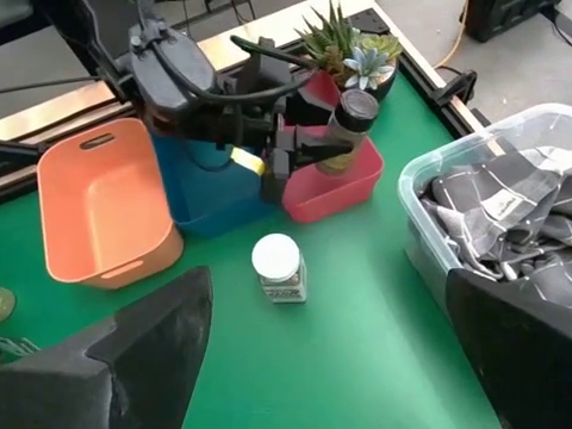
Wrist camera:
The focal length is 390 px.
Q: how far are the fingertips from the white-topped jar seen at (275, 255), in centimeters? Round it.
approx 26 cm
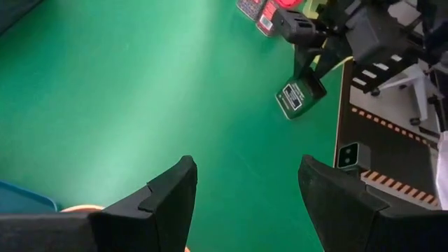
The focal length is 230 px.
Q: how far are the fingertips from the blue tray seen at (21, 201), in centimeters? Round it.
approx 31 cm
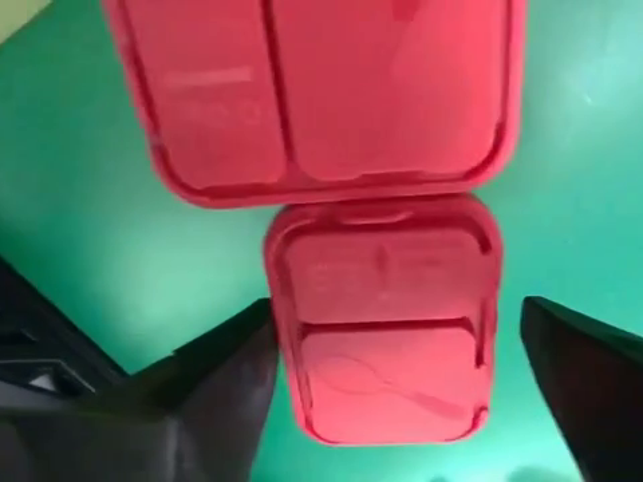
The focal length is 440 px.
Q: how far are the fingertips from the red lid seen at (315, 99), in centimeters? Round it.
approx 6 cm
